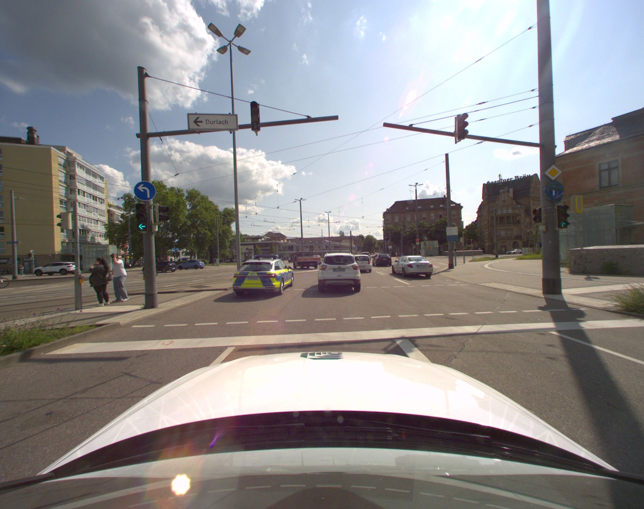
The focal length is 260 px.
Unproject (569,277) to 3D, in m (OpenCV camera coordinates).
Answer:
(12.14, 1.12, 12.89)

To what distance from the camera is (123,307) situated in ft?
26.7

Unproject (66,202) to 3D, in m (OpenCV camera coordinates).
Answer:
(-50.93, -10.29, 50.42)

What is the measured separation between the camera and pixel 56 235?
4713cm

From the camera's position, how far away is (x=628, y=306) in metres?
6.61

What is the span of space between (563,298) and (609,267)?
8.38 meters

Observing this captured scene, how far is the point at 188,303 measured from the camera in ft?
27.9

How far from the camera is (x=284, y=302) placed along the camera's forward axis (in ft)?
27.7

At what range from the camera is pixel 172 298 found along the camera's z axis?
31.6 feet

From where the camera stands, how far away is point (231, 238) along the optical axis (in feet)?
260

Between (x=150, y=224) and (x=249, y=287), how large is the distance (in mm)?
59192

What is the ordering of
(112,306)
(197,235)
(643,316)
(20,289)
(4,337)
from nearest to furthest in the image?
(4,337), (643,316), (112,306), (20,289), (197,235)

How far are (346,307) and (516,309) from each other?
4.61 meters

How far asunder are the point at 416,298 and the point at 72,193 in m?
70.4

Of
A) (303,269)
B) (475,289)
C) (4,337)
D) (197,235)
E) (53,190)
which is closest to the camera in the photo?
(4,337)

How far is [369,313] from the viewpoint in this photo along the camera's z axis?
6695 mm

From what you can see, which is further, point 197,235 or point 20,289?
point 197,235

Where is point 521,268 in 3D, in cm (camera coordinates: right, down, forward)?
(1427, 99, 1872)

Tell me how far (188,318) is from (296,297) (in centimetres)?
384

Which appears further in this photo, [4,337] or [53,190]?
[53,190]

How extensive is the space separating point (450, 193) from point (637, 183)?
1657 centimetres

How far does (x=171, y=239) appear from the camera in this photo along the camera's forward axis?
207 ft

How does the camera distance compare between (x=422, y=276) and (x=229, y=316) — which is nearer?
(x=229, y=316)
